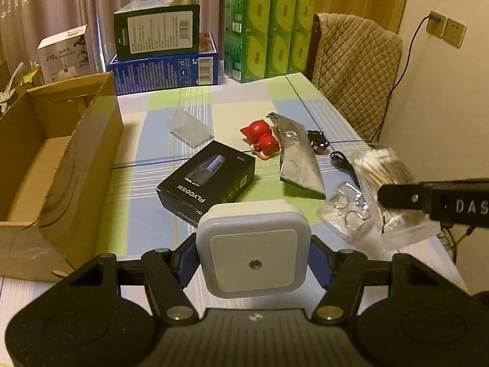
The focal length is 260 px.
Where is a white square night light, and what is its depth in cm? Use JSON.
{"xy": [253, 246], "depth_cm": 13.0}
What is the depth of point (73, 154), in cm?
24.5
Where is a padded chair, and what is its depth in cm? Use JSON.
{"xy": [357, 69], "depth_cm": 84.0}
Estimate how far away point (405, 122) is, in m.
0.91
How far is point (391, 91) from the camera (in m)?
0.93
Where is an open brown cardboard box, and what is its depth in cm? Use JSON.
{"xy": [38, 172], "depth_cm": 36.0}
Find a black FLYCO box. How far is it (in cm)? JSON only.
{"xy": [207, 182], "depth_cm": 33.5}
